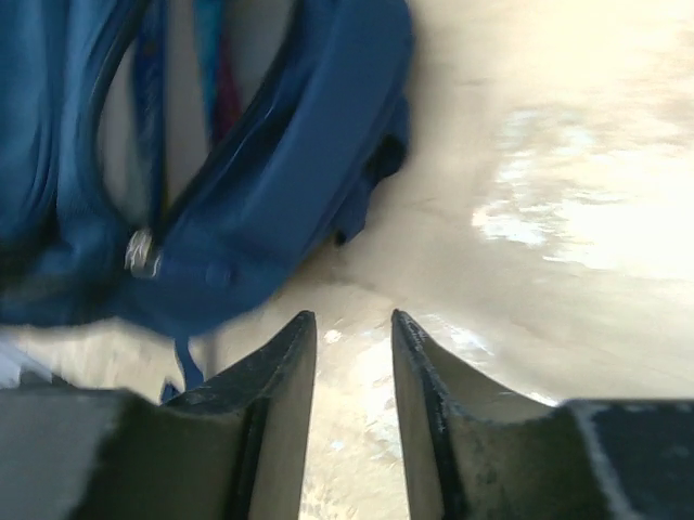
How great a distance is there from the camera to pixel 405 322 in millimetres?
129

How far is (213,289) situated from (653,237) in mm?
205

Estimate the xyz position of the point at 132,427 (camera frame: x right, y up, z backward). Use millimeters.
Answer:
(-17, -13, -33)

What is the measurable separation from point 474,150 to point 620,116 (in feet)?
0.240

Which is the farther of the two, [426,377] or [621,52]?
[621,52]

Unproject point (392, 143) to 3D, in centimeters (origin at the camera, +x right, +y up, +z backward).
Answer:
(2.1, 7.3, -25.2)

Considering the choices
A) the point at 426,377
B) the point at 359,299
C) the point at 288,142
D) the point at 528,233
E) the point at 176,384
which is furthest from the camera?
the point at 176,384

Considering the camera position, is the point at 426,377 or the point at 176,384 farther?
the point at 176,384

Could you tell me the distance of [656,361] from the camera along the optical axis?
19.1 cm

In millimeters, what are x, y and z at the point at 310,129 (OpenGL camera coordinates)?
(-20, 61, -190)

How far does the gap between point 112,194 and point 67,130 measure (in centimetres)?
2.6

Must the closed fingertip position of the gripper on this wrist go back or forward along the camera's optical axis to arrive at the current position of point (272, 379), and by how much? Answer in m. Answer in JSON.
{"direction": "back", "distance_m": 0.065}

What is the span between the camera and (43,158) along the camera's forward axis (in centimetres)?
17.6

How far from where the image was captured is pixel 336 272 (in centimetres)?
29.6

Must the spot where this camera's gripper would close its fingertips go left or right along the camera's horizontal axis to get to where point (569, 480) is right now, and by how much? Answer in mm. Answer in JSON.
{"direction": "right", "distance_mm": 17}

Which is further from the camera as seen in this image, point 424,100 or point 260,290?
point 424,100

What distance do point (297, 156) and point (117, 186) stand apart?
0.074m

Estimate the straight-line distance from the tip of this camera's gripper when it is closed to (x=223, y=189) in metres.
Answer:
0.087

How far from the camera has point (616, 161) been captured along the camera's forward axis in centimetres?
20.5

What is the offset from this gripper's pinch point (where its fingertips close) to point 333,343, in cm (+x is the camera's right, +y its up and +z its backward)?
(-1.4, -3.5, -14.5)

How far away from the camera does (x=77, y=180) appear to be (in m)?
0.153

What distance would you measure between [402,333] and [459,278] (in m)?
0.137

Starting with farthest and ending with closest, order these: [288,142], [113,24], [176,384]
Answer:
1. [176,384]
2. [288,142]
3. [113,24]

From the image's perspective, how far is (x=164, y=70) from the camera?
171 mm

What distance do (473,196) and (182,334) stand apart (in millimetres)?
177

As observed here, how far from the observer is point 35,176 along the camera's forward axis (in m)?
0.176

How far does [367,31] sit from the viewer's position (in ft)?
0.645
